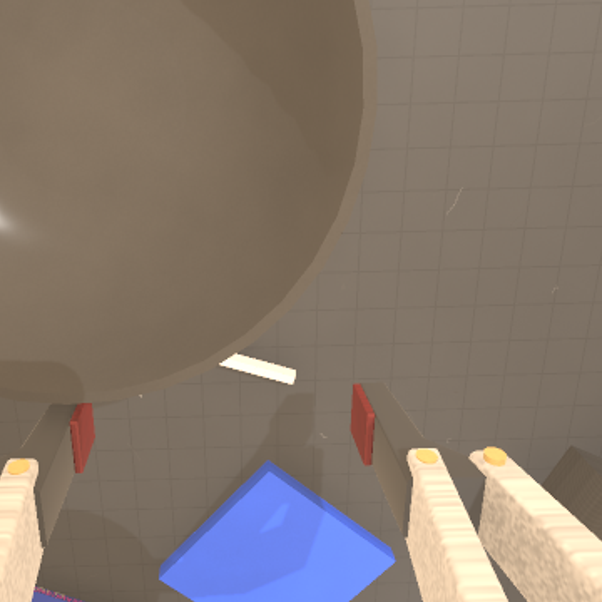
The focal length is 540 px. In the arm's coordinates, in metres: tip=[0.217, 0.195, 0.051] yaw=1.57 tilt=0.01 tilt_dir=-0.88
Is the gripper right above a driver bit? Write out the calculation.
Driver bit: at (261, 368)
Spot straight below the gripper: (222, 360)
Gap right in the image ≈ 0.013 m
Gap up in the image ≈ -0.003 m
Image right, in the arm's axes = (cos(yaw), sin(yaw)) = (cos(1.57), sin(1.57)) = (0.001, 1.000)
Image up, in the arm's axes = (-sin(yaw), cos(yaw)) = (-1.000, 0.001)
Move = gap right × image right + gap up × image up = 0.013 × (0.001, 1.000) + (-0.003) × (-1.000, 0.001) = (0.003, 0.013) m
Goal = tip + move = (0.217, 0.195) + (0.003, 0.013) = (0.220, 0.208) m
Length of the move = √(0.003² + 0.013²) = 0.013 m
Lined up (within 0.02 m)? 0.013 < 0.02, so yes
